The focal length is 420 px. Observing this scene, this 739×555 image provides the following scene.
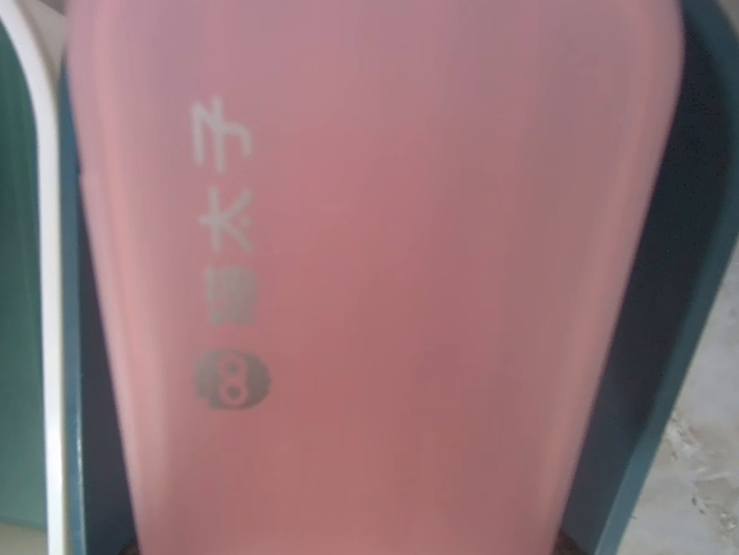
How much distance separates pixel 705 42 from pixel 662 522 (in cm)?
18.6

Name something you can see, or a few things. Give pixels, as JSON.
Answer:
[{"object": "pink pencil case", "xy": [376, 259]}]

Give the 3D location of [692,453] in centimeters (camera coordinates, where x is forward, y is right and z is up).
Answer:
(18.0, 13.7, -7.0)

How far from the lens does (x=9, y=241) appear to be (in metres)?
0.152

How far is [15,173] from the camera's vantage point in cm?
14.7

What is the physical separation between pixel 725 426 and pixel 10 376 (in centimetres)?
29.6

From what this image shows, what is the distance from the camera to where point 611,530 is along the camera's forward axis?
113mm

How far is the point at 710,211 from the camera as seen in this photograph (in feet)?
0.323

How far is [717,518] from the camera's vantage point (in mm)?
185

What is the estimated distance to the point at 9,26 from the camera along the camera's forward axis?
0.334ft

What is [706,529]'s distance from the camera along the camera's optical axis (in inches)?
7.35

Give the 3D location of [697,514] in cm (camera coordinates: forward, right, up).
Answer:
(18.5, 14.4, -9.8)

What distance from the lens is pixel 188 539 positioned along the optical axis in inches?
2.69

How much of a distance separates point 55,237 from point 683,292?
16.2 centimetres
